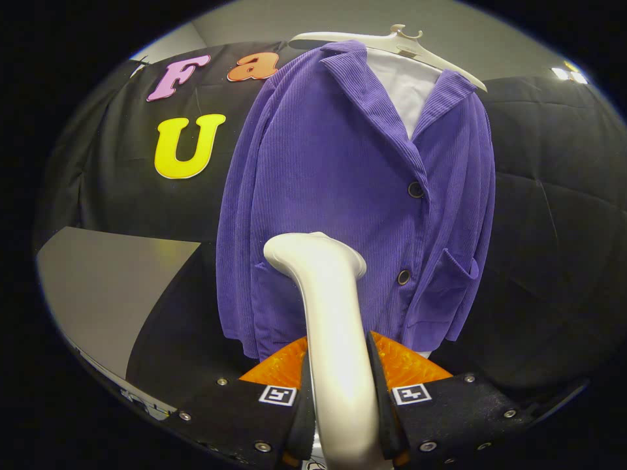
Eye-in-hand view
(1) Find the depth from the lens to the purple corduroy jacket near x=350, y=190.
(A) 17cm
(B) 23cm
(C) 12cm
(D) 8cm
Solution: B
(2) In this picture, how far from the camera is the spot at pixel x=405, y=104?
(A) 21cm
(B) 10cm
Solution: A
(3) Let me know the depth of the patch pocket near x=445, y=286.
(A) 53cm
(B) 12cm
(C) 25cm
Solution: C
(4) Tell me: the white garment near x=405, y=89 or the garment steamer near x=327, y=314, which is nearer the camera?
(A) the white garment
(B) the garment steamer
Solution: B
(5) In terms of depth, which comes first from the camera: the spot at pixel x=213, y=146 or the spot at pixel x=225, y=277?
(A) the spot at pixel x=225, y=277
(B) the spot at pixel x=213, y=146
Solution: A
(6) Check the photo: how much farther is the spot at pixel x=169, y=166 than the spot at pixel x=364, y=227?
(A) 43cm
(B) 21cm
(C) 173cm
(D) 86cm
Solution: A
